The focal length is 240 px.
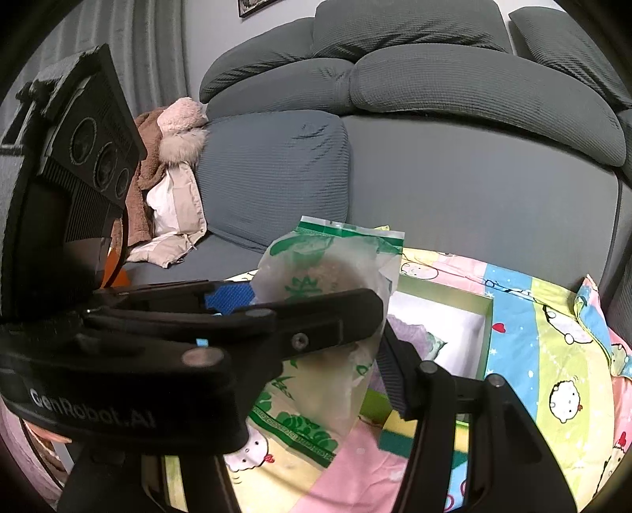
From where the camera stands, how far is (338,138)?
46.9 cm

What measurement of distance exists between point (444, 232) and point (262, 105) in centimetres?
63.1

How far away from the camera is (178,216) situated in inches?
24.08

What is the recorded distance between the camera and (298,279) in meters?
0.10

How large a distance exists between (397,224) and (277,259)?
51.2cm

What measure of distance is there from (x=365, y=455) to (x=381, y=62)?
694mm

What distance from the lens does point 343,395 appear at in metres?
0.08

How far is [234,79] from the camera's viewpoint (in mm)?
666

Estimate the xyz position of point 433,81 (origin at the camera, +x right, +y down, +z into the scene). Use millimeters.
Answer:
(240, -364, 361)

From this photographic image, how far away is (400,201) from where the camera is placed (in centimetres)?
54.1

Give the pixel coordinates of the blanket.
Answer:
(553, 355)

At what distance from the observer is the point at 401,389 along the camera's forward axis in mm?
68

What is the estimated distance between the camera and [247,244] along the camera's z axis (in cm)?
58.5

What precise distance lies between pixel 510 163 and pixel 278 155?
0.50 metres

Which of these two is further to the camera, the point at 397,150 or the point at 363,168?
the point at 363,168

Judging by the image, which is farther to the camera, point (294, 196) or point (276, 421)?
point (294, 196)

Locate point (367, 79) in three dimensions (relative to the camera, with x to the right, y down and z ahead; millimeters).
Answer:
(114, -408, 437)

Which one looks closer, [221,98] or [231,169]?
[231,169]
